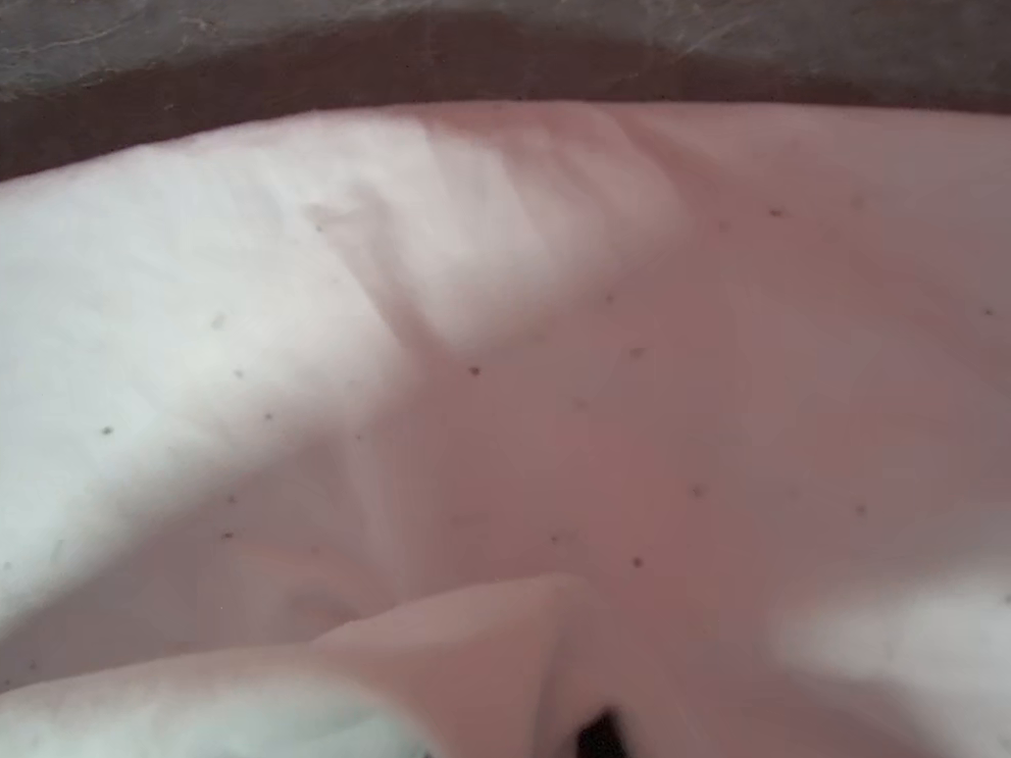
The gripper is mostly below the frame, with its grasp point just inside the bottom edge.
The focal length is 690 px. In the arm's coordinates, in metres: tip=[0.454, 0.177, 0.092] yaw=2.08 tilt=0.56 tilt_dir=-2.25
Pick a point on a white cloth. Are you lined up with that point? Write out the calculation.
White cloth: at (934, 583)
Where the gripper would land: (503, 751)
Offset right in the image: about 0.073 m
Offset up in the image: about 0.011 m
Image right, in the arm's axes = (cos(yaw), sin(yaw)) = (cos(2.08), sin(2.08)) = (-0.487, 0.873)
Image up, in the arm's axes = (-sin(yaw), cos(yaw)) = (-0.873, -0.487)
Move = offset right * image right + offset up * image up = 0.073 * (-0.487, 0.873) + 0.011 * (-0.873, -0.487) = (-0.045, 0.058) m
New position = tip + move = (0.454, 0.177) + (-0.045, 0.058) = (0.409, 0.235) m
Distance to move = sqrt((-0.045)^2 + 0.058^2) = 0.073 m
Lined up (within 0.02 m)? 0.073 >= 0.02, so no
